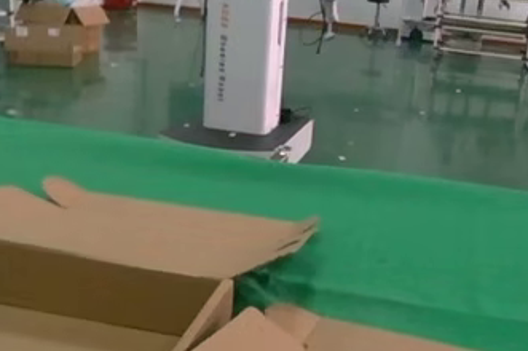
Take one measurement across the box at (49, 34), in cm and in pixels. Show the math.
True span: about 73.1 cm
Opposite edges: (7, 32), (101, 37)
Span in pixels = sqrt((101 - 7)^2 + (37 - 32)^2) = 94 px
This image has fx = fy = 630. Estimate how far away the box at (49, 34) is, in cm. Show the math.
Distance = focal length * true span / span in pixels = 630 * 73.1 / 94 = 489.9 cm
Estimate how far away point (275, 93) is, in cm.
272.2
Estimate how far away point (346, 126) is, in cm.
384.5
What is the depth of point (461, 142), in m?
3.726
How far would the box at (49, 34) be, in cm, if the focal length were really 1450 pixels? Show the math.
Distance = focal length * true span / span in pixels = 1450 * 73.1 / 94 = 1127.6 cm
